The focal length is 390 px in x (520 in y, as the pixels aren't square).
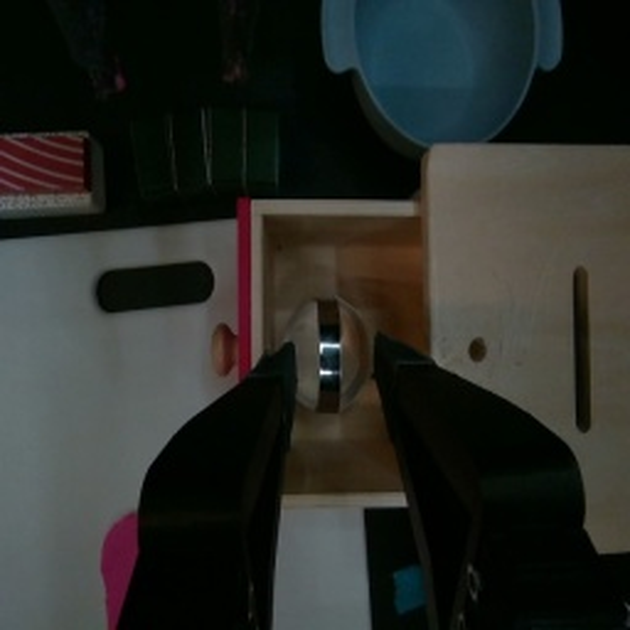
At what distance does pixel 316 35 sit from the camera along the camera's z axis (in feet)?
0.915

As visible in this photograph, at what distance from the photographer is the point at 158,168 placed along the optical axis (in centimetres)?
23.9

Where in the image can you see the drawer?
[333, 271]

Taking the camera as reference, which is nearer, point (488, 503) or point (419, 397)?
point (488, 503)

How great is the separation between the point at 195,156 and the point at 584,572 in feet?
0.779

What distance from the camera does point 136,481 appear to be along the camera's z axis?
250 millimetres

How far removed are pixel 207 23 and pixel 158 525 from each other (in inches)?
11.05

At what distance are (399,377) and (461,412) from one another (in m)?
0.026

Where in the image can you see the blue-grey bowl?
(446, 62)

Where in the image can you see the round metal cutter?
(328, 353)

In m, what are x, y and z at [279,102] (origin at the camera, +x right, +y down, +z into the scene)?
(-0.024, -0.114, 0.273)

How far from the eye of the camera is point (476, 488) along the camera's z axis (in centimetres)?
7.2

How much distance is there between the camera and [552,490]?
7.1 centimetres

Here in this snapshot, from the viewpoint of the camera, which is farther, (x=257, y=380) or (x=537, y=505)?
(x=257, y=380)

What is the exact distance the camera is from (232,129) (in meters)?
0.242

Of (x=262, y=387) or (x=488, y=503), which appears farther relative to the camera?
(x=262, y=387)

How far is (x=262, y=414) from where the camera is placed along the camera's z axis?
93 millimetres

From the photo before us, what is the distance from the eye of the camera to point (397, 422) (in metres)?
0.121

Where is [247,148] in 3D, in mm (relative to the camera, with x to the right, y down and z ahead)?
(-41, -79, 242)

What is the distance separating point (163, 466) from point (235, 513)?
1.7 cm
